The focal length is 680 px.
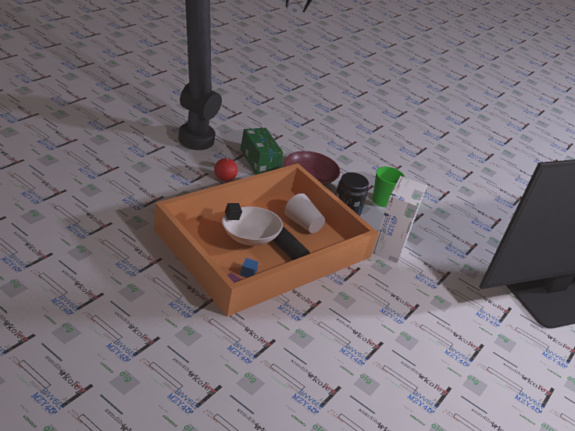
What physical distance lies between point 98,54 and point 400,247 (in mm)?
1190

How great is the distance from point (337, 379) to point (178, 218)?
520mm

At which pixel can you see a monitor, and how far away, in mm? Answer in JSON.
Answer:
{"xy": [555, 243], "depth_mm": 1422}

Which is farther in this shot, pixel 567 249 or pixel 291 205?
pixel 291 205

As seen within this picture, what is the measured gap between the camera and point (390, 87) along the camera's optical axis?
7.611 ft

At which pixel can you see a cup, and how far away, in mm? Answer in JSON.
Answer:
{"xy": [385, 184], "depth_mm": 1688}

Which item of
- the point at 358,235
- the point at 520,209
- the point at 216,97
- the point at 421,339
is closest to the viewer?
the point at 520,209

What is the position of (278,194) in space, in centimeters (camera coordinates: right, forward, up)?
(-2.3, 169.6, 5.2)

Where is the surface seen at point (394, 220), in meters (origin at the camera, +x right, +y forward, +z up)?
(0.241, 1.510, -0.011)

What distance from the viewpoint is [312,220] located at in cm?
155.0

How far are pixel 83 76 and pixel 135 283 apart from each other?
35.05 inches

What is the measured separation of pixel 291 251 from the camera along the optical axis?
148.5 centimetres

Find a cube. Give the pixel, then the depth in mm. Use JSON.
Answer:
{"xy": [233, 211], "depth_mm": 1487}

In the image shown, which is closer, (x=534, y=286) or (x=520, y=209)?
(x=520, y=209)

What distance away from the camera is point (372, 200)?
5.762 feet

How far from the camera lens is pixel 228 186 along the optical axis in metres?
1.562

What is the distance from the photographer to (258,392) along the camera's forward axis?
3.967 feet

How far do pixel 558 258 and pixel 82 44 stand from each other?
1569 mm

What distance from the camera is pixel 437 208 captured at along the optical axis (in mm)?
1779

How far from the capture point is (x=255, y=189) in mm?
1628
